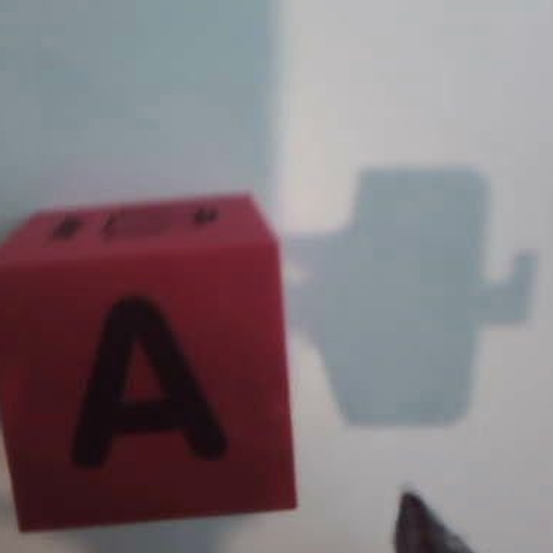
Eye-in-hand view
> From the tips of the fingers, how far forward along the approach axis is the block? Reply in plain English.
In the gripper's forward direction, the gap from the tips to the block measures 2.5 centimeters.
